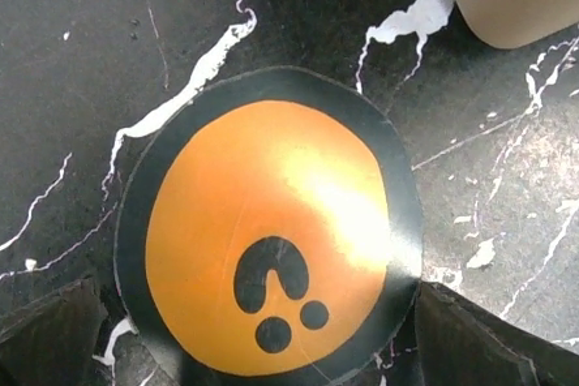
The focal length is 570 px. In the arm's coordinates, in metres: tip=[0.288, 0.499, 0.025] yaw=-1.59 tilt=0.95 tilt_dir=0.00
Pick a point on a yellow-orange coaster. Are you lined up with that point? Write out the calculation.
Yellow-orange coaster: at (267, 251)
Where the gripper would land if it went straight down: (253, 293)
Offset right in the picture ~ 0.004 m
Offset up in the picture ~ 0.011 m
Picture right, in the arm's axes = (cos(yaw), sin(yaw)) = (cos(-1.59), sin(-1.59)) = (-0.019, -1.000)
Picture up, in the arm's axes = (-sin(yaw), cos(yaw)) = (1.000, -0.019)
Move = offset right * picture right + offset up * picture up = 0.004 * (-0.019, -1.000) + 0.011 * (1.000, -0.019) = (0.011, -0.004) m
Target = tip + move = (0.288, 0.499) + (0.011, -0.004) = (0.299, 0.495) m
Length of the move = sqrt(0.011**2 + (-0.004)**2) = 0.012 m
Lined up (within 0.02 m)? 0.012 < 0.02, so yes
